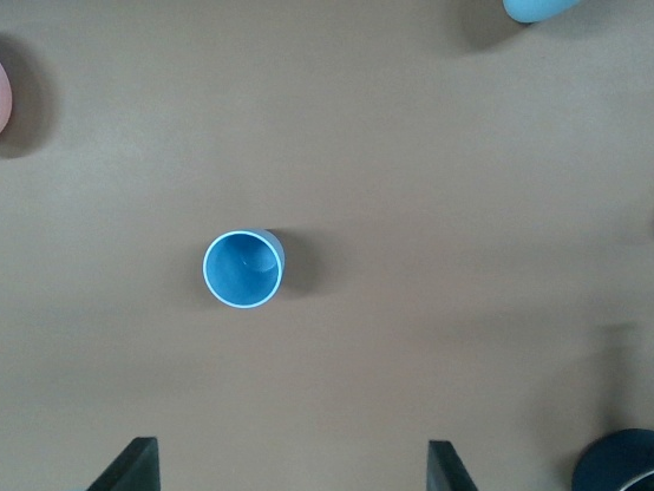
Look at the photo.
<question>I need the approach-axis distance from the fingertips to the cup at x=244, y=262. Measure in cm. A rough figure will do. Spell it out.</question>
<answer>forty-one centimetres</answer>
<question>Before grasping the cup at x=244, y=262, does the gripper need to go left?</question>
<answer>yes</answer>
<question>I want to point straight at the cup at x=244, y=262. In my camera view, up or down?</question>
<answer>up</answer>
